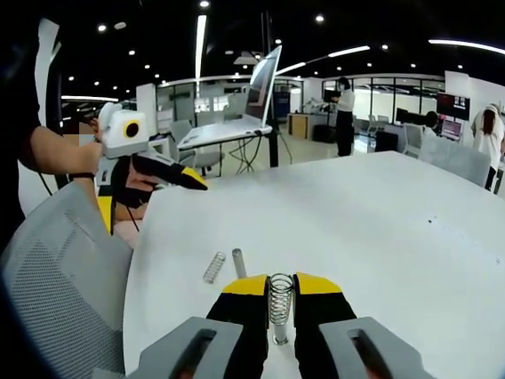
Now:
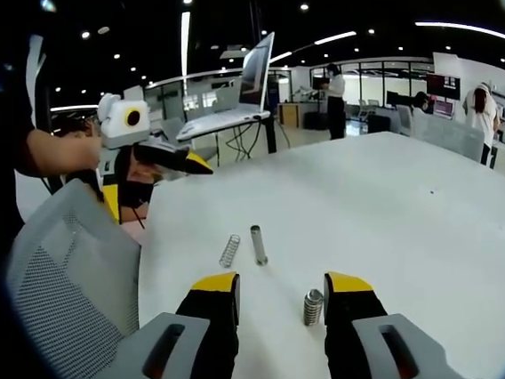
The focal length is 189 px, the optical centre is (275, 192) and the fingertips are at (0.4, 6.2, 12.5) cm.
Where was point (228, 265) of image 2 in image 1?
[211, 281]
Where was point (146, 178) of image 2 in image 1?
[144, 186]
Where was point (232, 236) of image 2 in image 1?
[218, 253]
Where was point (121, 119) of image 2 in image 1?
[120, 130]
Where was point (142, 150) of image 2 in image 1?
[140, 161]
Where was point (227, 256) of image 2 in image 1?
[210, 272]
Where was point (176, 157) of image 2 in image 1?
[172, 171]
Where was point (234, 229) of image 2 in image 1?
[220, 247]
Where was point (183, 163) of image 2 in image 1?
[179, 177]
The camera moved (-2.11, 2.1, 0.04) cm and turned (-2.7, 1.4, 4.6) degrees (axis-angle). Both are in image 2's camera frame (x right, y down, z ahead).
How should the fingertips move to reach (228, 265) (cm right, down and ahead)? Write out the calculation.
Same point in image 1: (211, 281)
Lens distortion: too large to triangulate
Estimated depth ≈ 23.5 cm
Right of the camera ≈ -6.3 cm
Down from the camera ≈ 9.8 cm
Offset = (right, down, depth) − fingertips = (-6.3, 9.8, 23.5) − (0.4, 6.2, 12.5) = (-6.7, 3.6, 11.0) cm
Is that point where the fingertips would close? no
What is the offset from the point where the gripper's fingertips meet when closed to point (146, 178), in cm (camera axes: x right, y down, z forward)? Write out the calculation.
Same point in image 1: (144, 186)
Lens distortion: too large to triangulate
Estimated depth ≈ 23.6 cm
Right of the camera ≈ -19.5 cm
Down from the camera ≈ -2.2 cm
Offset = (right, down, depth) − fingertips = (-19.5, -2.2, 23.6) − (0.4, 6.2, 12.5) = (-19.9, -8.4, 11.1) cm
Is that point where the fingertips would close? no
